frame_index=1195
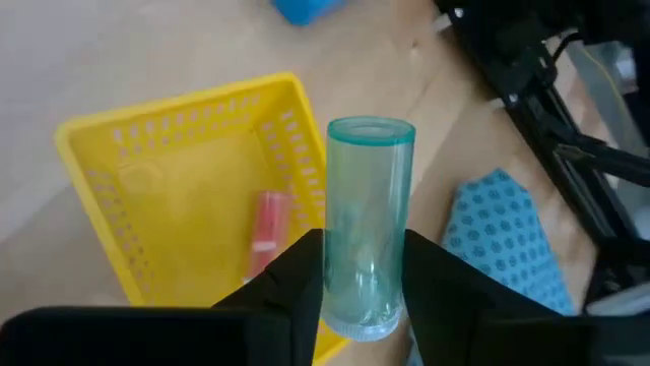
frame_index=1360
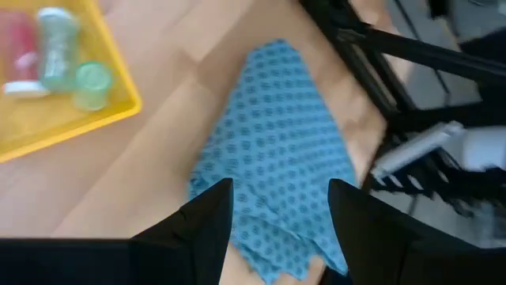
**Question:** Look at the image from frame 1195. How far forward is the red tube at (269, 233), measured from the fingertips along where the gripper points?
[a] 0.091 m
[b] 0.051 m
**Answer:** a

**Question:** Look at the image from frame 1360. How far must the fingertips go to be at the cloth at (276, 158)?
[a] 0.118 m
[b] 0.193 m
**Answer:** b

